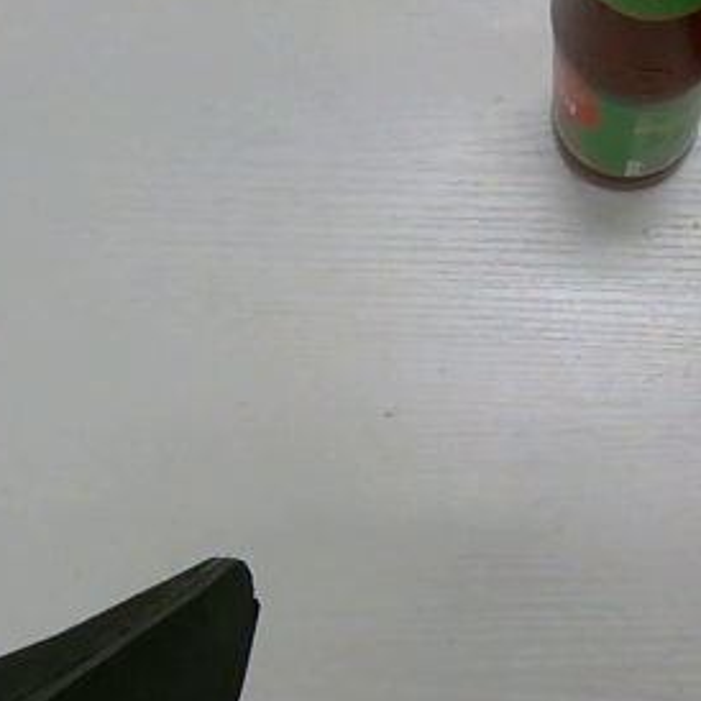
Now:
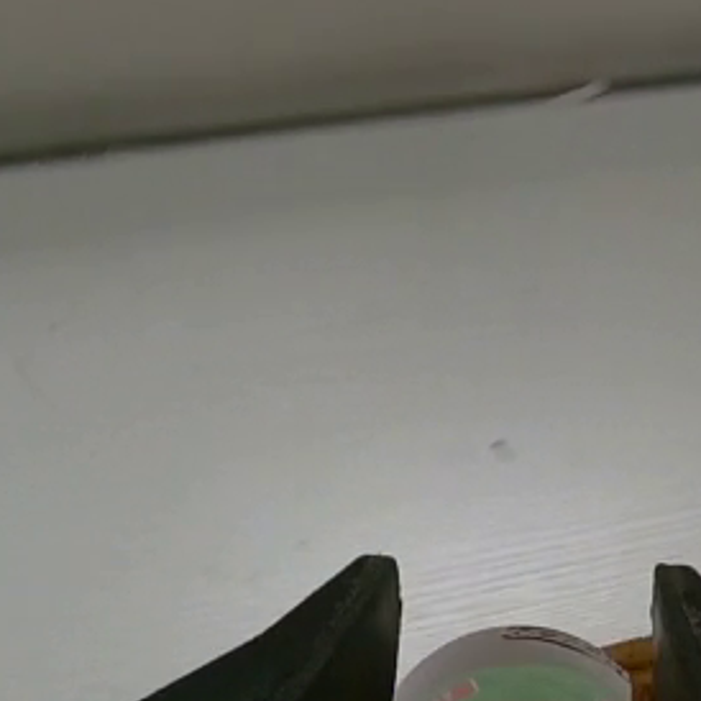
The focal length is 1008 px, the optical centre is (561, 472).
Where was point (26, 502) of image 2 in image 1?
out of view
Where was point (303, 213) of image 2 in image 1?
out of view
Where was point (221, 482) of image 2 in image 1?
out of view
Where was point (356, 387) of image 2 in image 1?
out of view
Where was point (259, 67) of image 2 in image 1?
out of view
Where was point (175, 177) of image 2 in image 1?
out of view
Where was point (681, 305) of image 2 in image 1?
out of view
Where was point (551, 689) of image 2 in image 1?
moved
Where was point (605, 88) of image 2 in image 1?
out of view
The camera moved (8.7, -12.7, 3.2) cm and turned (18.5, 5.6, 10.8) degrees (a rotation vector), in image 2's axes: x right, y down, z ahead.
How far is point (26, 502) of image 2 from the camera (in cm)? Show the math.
Match in image 1: out of view, so can't triangulate
Depth ≈ 39.8 cm
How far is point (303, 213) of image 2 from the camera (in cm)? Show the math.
Match in image 1: out of view, so can't triangulate
Depth ≈ 45.2 cm
